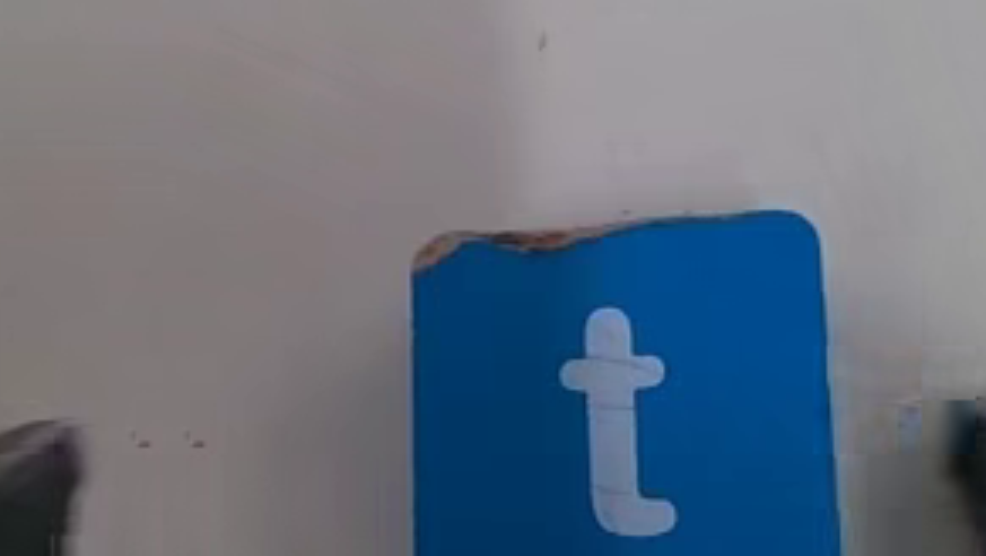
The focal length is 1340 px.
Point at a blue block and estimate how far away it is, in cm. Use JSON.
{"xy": [625, 384], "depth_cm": 10.0}
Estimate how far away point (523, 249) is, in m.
0.10
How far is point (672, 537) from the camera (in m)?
0.10
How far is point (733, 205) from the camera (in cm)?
11.3
